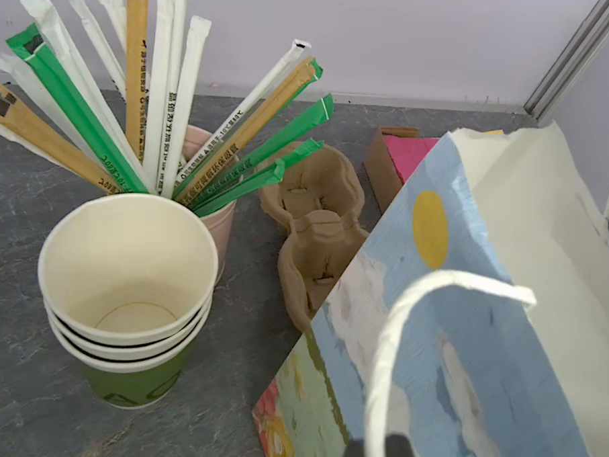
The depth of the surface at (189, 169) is 37.9 cm.
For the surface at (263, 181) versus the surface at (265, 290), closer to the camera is the surface at (263, 181).
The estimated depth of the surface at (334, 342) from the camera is 23.8 cm.
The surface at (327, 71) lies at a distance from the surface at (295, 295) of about 37.0 cm.
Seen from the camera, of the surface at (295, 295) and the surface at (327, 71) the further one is the surface at (327, 71).
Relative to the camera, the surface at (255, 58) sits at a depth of 59.9 cm.
